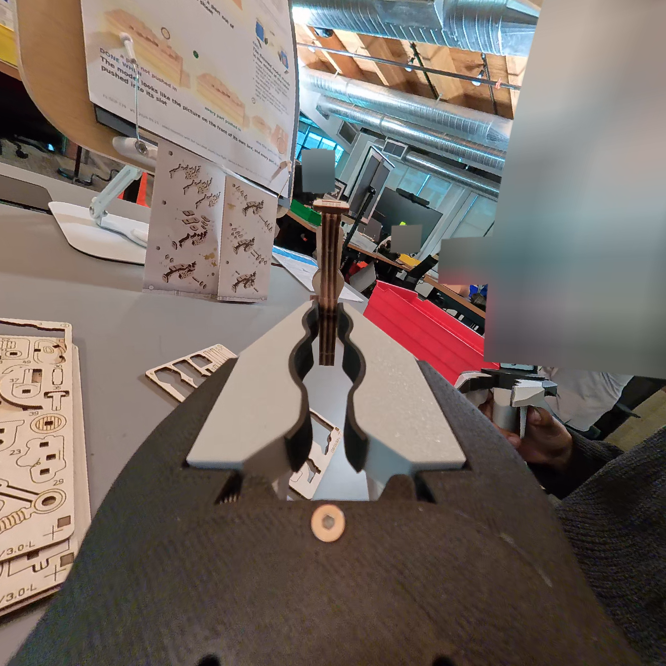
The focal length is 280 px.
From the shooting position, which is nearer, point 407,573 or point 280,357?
point 407,573

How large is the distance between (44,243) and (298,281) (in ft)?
1.43

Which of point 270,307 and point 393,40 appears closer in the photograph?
point 270,307

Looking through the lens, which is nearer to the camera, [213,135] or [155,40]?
[155,40]

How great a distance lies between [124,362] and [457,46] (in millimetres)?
3732

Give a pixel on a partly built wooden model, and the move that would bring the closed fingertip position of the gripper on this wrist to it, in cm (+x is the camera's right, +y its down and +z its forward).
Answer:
[329,259], offset (-0.2, -2.0, -2.2)

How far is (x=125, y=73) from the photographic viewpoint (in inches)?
10.50

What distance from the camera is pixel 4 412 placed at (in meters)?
0.15

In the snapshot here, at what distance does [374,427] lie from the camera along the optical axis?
72mm

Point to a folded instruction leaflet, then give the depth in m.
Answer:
(209,230), 0.358 m

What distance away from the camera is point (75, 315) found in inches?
9.69

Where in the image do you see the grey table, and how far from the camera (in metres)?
(108,306), 0.276 metres

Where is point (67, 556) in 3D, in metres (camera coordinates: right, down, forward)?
(-0.113, 0.095, 0.119)

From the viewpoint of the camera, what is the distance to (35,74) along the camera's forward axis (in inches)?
8.86

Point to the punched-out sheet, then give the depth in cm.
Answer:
(191, 371), 25.6 cm

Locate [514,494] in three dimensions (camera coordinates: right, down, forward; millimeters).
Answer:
(38, 34, 58)

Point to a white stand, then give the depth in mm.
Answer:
(103, 232), 390 mm

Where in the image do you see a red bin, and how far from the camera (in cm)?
(421, 324), 51.5 cm

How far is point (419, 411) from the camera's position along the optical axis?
0.251 feet

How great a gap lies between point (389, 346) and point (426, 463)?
45 millimetres

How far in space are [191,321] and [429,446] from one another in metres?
0.32

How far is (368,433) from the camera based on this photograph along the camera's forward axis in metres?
0.07

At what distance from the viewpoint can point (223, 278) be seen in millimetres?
390
